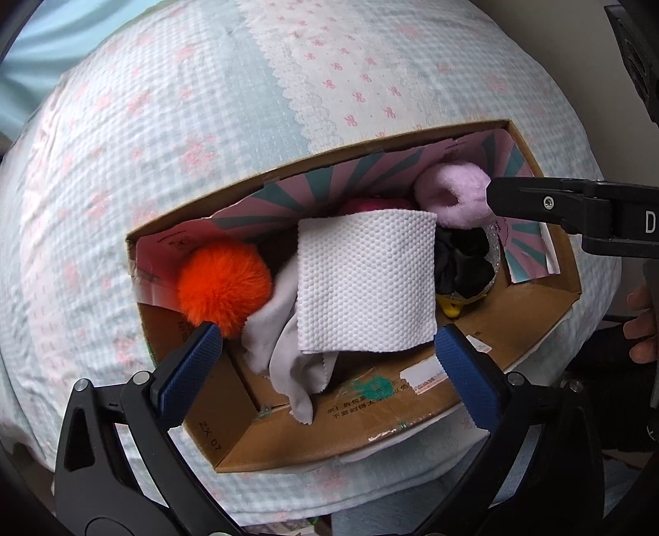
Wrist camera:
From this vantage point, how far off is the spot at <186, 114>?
24.3 centimetres, roughly.
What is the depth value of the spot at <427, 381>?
14.8 centimetres, roughly.
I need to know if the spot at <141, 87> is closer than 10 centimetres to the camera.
no
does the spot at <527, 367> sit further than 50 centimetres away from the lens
no
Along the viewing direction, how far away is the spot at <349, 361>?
Roughly 21.4 centimetres.
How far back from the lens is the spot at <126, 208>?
The spot at <126, 208> sits about 22.6 centimetres away.
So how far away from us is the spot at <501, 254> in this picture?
It's roughly 22.6 centimetres from the lens.
